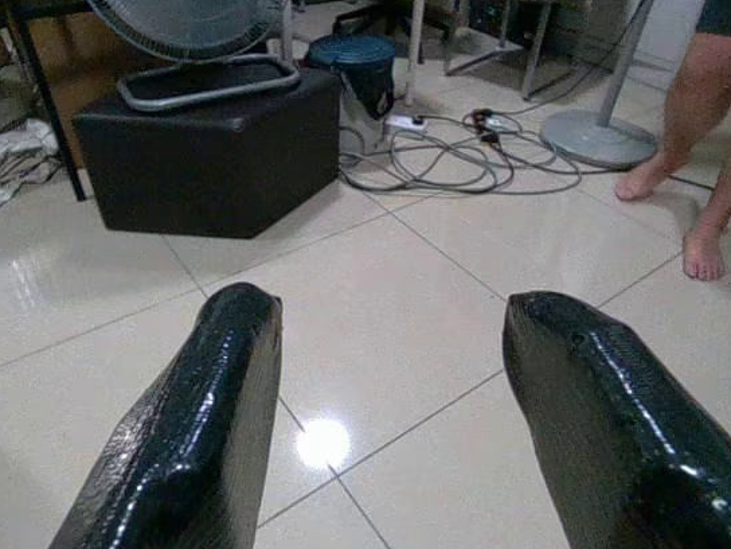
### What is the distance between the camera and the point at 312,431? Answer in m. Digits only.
0.886

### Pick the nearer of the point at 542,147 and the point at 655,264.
point at 655,264

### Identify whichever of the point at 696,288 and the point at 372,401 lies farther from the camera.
point at 696,288

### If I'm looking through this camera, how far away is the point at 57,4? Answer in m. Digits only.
1.100

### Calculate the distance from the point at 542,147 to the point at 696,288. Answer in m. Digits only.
0.616

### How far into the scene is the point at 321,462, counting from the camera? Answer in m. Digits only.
0.850

